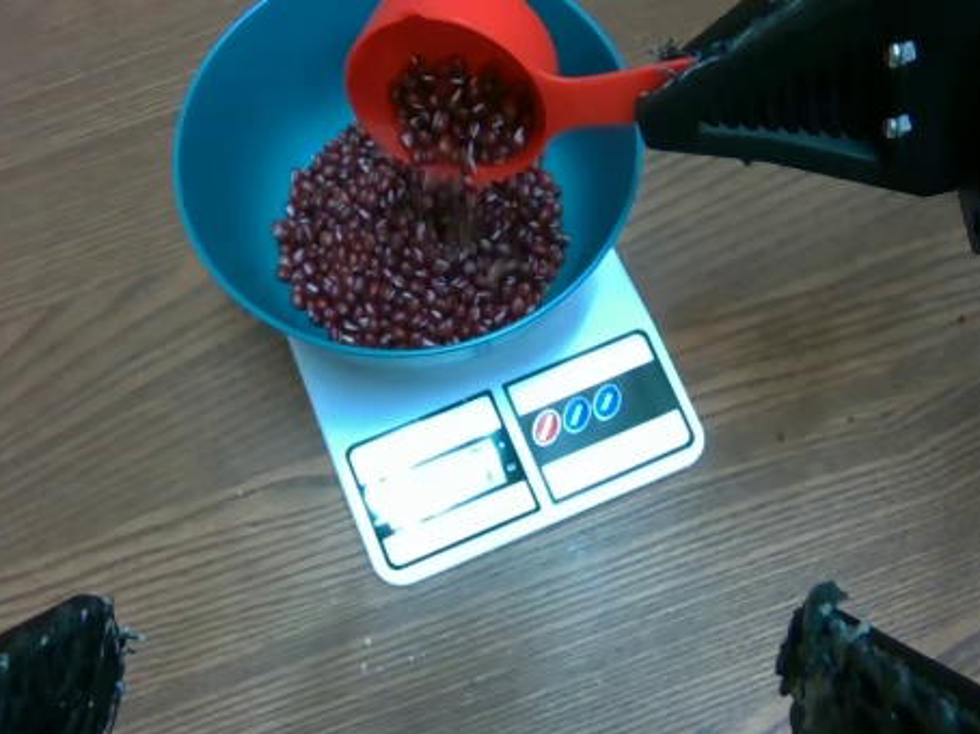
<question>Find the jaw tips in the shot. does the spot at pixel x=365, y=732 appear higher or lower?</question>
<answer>Lower.</answer>
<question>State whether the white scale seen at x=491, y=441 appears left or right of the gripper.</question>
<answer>Right.</answer>
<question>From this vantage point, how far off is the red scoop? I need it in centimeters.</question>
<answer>18.5 centimeters.</answer>
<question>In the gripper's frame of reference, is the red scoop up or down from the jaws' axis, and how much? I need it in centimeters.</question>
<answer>Up 7.6 centimeters.</answer>
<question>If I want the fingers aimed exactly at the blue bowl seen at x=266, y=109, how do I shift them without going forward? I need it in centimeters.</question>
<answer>Left 8.1 centimeters, then up 5.0 centimeters.</answer>
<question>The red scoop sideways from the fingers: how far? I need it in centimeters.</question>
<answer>Right 0.8 centimeters.</answer>
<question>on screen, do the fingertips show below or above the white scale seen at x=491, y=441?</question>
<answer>Below.</answer>
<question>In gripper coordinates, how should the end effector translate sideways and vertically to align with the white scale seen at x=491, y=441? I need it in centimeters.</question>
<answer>Right 1.3 centimeters, then down 7.9 centimeters.</answer>
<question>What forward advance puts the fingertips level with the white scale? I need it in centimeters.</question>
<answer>19.0 centimeters.</answer>
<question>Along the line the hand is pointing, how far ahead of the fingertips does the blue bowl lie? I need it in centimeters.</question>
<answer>24.1 centimeters.</answer>
